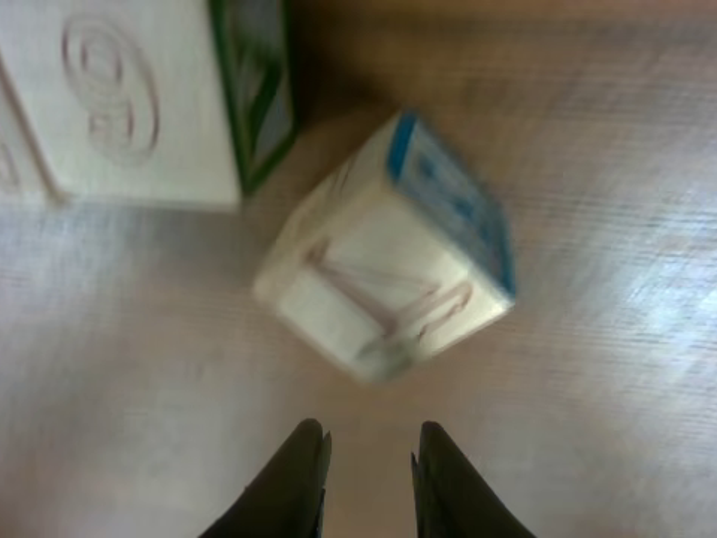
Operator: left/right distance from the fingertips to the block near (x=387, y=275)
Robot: Right: 0.003 m.
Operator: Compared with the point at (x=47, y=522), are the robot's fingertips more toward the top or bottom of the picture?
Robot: Top.
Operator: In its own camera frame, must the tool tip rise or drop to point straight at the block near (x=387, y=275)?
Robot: Up.
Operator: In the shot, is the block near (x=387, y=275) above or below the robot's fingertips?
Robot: Above.
